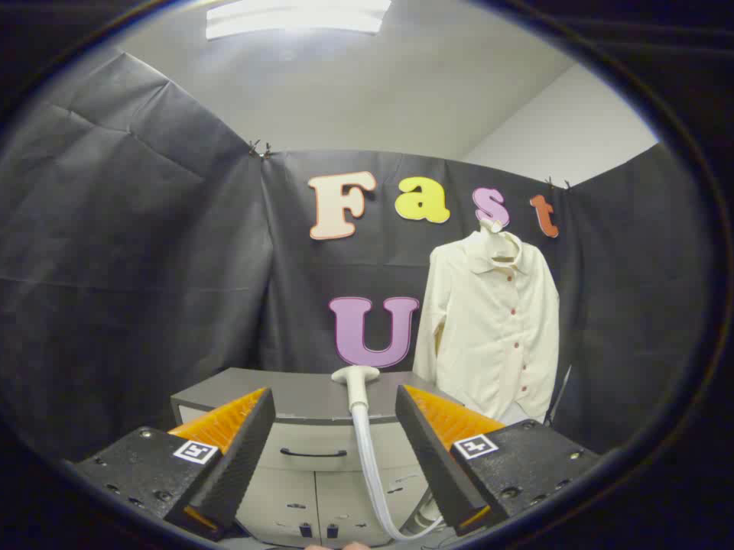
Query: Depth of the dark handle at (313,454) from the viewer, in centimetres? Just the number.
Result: 30.4
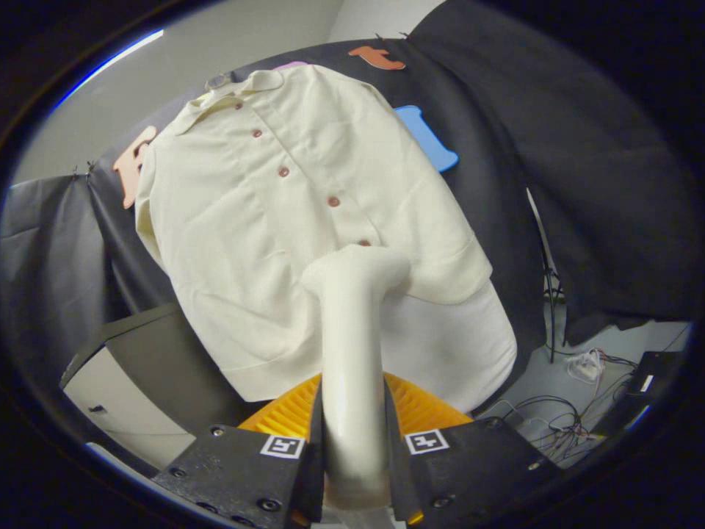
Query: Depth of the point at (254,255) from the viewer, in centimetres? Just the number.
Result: 27.9
